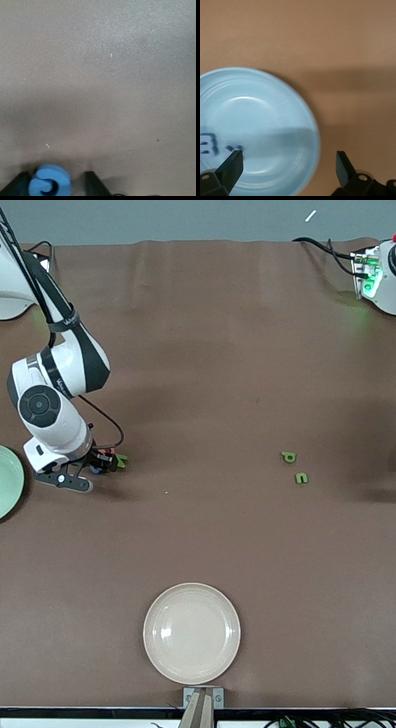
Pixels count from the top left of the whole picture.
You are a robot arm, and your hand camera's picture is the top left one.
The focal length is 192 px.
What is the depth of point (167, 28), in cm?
12.9
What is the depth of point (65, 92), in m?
0.137
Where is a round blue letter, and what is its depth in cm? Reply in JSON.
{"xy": [50, 185], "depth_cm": 14.3}
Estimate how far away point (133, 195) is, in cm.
15.1
